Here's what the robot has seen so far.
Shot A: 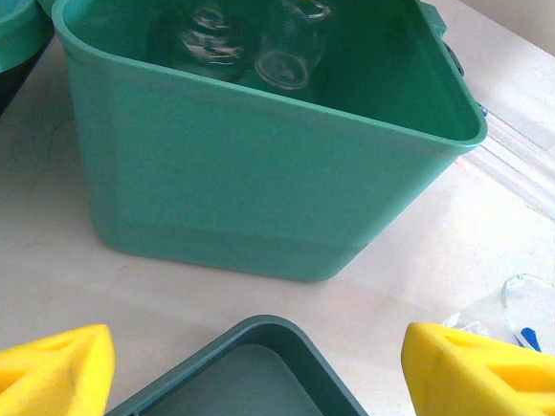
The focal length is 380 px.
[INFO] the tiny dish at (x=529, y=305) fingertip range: 25.8 cm
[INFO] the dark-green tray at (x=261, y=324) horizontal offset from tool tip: 0.2 cm to the right
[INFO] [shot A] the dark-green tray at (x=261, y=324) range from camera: 17.1 cm
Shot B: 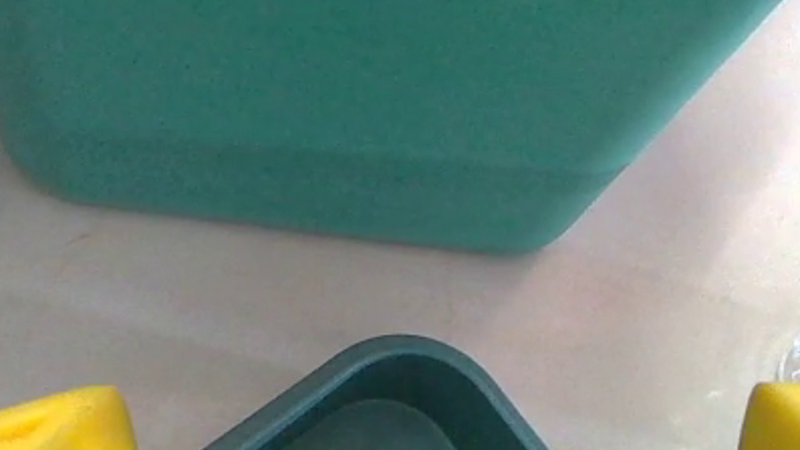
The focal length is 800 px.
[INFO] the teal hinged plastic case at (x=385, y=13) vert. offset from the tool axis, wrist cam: 3.4 cm up
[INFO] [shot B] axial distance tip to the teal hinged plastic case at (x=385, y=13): 5.5 cm
